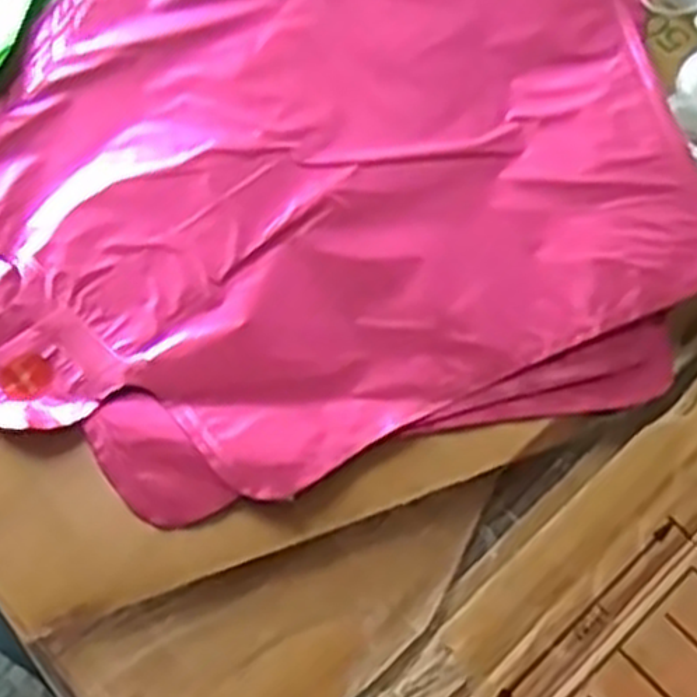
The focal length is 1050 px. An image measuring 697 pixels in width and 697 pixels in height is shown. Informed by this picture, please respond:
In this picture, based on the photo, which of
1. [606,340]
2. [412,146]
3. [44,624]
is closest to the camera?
[44,624]

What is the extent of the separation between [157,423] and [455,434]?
8.6 centimetres

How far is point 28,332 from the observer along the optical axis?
31.2 cm

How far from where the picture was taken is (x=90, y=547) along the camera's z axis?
28.8 centimetres

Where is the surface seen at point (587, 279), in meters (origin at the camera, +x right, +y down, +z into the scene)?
(0.072, -0.021, 0.320)

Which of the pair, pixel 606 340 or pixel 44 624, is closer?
pixel 44 624

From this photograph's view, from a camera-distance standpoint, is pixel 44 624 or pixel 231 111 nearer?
pixel 44 624

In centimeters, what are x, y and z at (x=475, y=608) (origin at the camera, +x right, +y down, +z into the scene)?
(3.4, 7.0, 28.7)

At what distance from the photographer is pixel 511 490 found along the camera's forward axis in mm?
302

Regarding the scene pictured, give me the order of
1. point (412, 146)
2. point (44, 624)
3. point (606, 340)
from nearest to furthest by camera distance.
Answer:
point (44, 624) < point (606, 340) < point (412, 146)

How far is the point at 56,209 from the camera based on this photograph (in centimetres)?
33.2

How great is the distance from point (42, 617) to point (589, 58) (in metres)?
0.248

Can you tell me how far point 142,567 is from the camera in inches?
11.31

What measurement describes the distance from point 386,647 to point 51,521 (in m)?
0.099

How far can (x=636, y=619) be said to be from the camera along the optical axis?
0.938ft

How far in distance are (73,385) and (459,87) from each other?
0.162 m

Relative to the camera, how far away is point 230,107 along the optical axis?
35.1cm

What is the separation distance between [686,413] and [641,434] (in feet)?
0.050

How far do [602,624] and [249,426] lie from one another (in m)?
0.110

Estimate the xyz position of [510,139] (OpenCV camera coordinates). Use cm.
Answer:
(5.3, -6.9, 34.8)

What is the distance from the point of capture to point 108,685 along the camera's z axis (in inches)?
10.93

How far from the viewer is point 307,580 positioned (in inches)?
11.41
